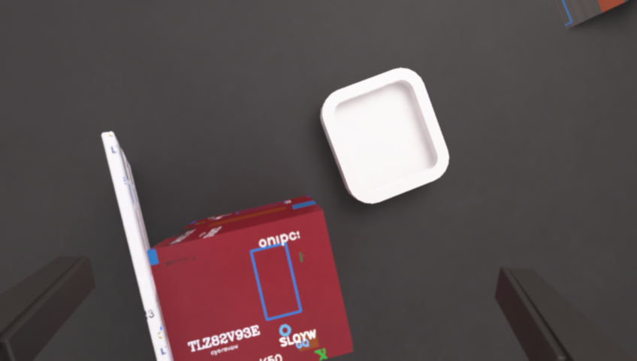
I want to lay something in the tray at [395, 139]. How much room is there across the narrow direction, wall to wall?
About 6.2 centimetres
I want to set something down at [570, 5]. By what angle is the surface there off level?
About 25°
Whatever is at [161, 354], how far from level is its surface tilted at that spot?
About 18°
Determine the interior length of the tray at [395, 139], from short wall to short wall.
About 7.0 centimetres
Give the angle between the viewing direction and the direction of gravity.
About 5°
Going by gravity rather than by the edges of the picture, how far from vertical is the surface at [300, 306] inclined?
About 90°
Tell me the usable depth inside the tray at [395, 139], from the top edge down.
About 1.0 centimetres
